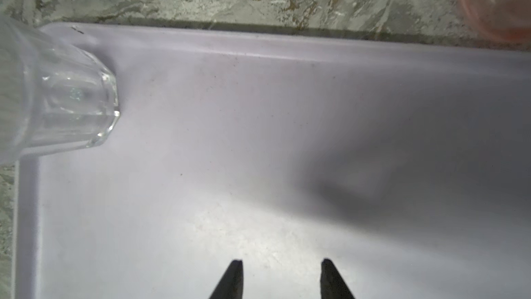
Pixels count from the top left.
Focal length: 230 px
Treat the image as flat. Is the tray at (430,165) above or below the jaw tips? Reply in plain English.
In the image, the tray at (430,165) is above the jaw tips.
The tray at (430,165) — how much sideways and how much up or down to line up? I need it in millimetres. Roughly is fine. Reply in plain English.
Move 84 mm right and 18 mm up to align with the tray.
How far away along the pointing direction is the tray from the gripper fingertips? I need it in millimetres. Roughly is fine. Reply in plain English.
52 mm in the pointing direction.
